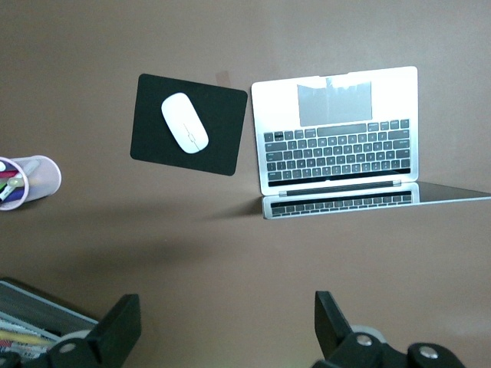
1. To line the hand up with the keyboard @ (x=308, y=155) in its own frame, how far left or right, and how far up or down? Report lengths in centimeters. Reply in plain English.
To center the keyboard @ (x=308, y=155) on the tool axis, the gripper moves 12.3 cm to the right and 8.8 cm up.
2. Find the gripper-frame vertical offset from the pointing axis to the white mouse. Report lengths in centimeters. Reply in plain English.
Shift 16.0 cm up to line up.
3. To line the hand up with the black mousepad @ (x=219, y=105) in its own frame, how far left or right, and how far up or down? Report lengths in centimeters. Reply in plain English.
Aligning the claw with the black mousepad @ (x=219, y=105) in the gripper frame takes 4.4 cm to the left and 18.0 cm up.
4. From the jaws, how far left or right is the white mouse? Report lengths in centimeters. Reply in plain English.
Roughly 11.3 cm to the left for the white mouse.
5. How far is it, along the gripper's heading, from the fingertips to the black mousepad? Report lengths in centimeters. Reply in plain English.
40.7 cm ahead.
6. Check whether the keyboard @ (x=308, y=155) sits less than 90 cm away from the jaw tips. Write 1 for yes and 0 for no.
1
